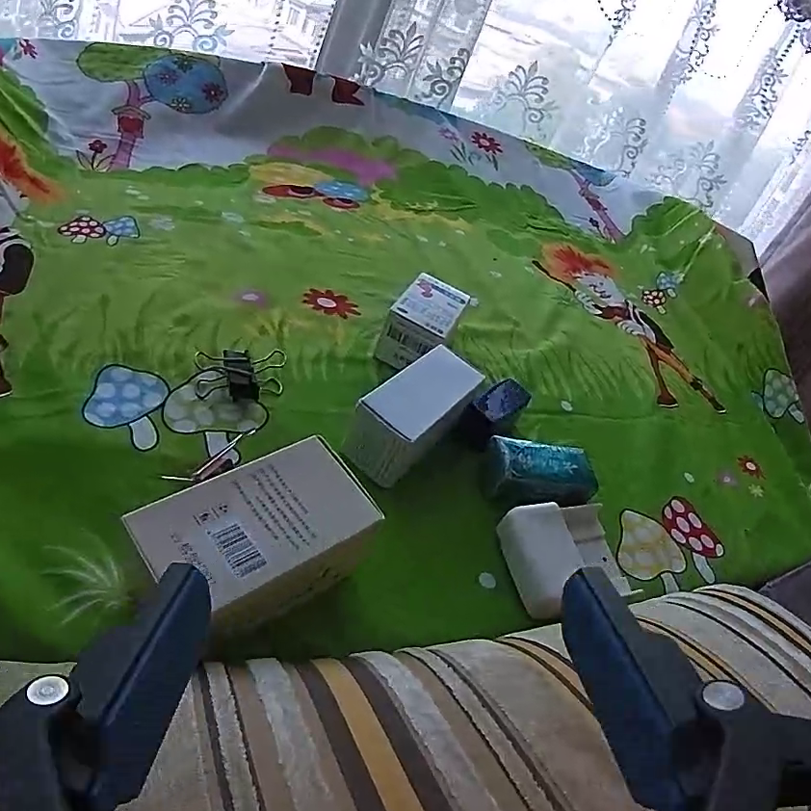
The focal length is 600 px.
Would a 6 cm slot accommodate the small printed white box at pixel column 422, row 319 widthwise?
Yes

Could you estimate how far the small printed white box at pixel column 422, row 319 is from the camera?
37.6 cm

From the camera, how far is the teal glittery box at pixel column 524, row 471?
32.9 cm

